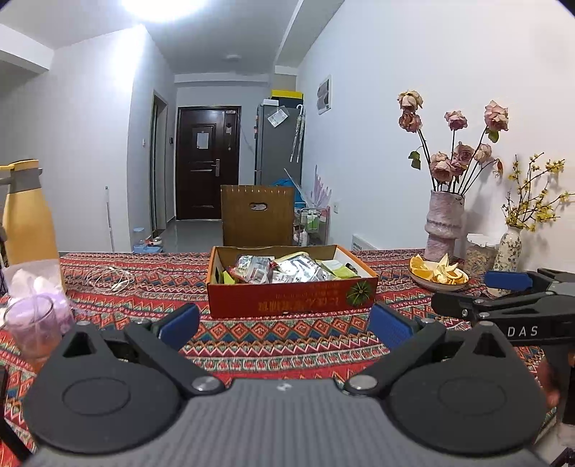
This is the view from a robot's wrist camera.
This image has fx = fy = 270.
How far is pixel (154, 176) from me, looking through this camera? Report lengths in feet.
11.8
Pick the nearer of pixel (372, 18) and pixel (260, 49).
pixel (372, 18)
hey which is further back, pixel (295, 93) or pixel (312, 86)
pixel (295, 93)
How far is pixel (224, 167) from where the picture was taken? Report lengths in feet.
15.4
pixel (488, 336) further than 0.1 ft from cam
yes
